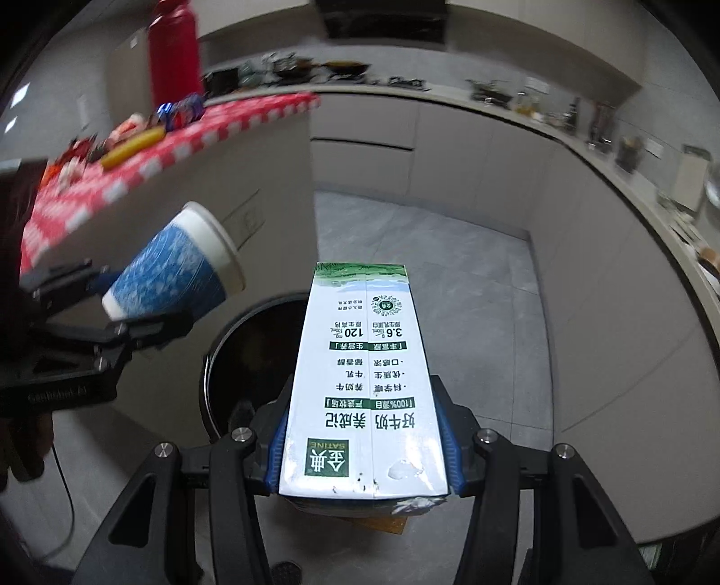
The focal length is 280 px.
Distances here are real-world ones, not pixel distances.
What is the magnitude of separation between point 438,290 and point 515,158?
0.953 m

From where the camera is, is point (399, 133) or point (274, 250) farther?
point (399, 133)

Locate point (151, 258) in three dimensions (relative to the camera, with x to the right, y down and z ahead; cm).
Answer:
(-12.0, -3.0, 12.2)

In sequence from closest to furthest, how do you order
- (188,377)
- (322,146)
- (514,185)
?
(188,377) → (514,185) → (322,146)

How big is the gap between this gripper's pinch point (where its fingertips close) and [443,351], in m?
1.018

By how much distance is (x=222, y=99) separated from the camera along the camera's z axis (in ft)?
4.651

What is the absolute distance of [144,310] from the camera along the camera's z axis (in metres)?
0.116

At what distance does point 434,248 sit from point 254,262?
1.176 meters

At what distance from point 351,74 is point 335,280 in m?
2.005

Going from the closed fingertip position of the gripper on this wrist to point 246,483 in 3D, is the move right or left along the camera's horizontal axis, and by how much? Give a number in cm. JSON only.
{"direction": "left", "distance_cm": 3.3}

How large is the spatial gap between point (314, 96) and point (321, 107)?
116.1 centimetres

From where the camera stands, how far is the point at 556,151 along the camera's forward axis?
109.6 cm

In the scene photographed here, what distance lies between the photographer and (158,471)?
51mm

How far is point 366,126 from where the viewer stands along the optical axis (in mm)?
1415

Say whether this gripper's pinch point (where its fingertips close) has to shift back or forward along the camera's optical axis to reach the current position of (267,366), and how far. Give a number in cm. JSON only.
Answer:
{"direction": "forward", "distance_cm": 26.0}

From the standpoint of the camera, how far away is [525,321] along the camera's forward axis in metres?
1.187

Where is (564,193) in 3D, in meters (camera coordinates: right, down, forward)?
(1.041, -0.601, 1.046)

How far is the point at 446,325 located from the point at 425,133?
1.114m

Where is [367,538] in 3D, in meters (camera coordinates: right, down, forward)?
(0.015, 0.699, 0.634)

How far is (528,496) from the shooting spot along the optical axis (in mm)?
682

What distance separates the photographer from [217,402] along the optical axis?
272mm

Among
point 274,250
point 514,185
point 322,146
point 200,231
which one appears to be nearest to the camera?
point 200,231

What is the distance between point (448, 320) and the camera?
1.183 meters

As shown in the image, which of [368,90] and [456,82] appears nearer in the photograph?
[368,90]

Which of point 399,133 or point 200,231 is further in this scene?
point 399,133

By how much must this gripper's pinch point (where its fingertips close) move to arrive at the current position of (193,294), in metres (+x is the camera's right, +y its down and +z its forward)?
(-0.096, -0.045, 0.006)

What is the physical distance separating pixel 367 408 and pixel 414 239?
155.3cm
